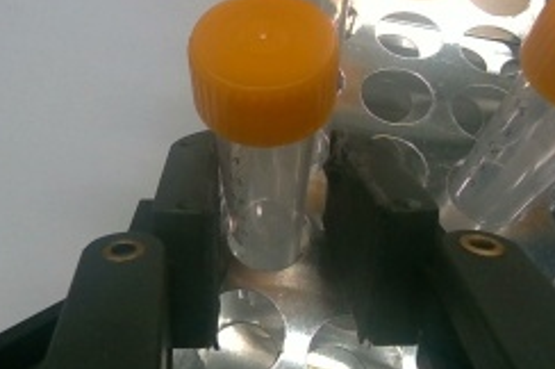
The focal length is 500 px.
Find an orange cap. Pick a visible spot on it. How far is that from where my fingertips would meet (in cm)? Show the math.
Where the fingertips would meet: at (277, 206), depth ~ 11.2 cm
Orange cap: at (264, 44), depth ~ 5.8 cm
Forward = object depth - fingertip depth = 5.8 - 11.2 = -5.4 cm
Right of the fingertips ~ -0.6 cm
Down from the fingertips ~ -2.2 cm
Distance = sqrt(forward**2 + right**2 + down**2) = sqrt((-5.4)**2 + (-0.6)**2 + (-2.2)**2) = 5.9 cm
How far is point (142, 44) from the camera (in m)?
0.24
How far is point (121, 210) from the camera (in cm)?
19.6
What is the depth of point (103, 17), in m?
0.25
